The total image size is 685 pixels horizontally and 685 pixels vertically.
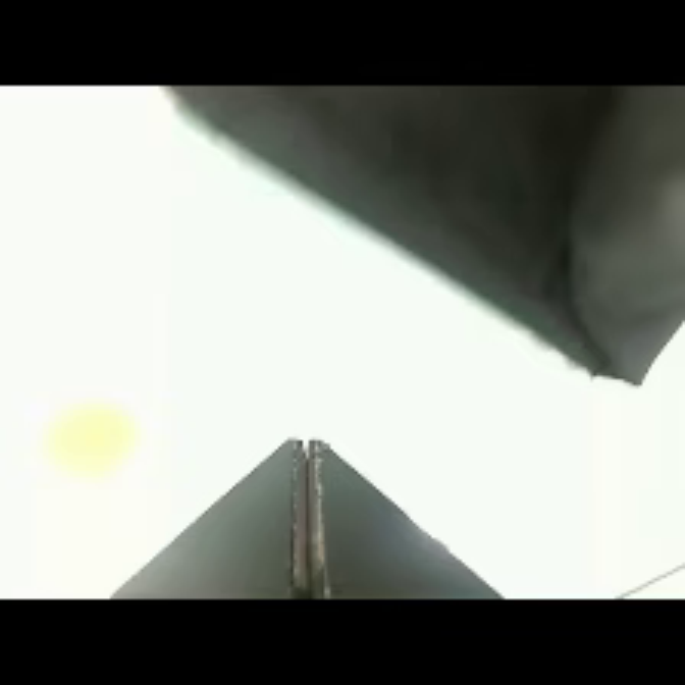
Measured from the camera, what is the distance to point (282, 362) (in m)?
0.336

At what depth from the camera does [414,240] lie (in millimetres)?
362

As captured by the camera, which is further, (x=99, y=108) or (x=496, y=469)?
(x=496, y=469)

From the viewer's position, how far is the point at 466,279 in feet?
1.246

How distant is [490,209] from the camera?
1.235ft

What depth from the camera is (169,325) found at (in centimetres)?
31.0

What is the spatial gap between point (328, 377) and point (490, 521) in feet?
0.441

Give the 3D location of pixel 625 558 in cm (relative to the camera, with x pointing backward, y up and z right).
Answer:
(-46.3, -12.9, 19.3)

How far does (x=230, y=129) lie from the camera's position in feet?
1.036

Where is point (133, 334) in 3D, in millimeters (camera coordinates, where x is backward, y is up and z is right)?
(-303, 8, -77)

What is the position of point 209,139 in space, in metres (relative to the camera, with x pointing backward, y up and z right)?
(-0.313, 0.092, -0.047)

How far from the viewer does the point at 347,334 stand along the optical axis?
0.351 meters

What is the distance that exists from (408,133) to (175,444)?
7.11 inches

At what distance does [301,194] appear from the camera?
13.16 inches

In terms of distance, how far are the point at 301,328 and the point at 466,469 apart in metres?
0.126

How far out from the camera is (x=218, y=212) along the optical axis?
31.7 centimetres

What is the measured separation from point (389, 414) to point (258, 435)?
0.234 feet
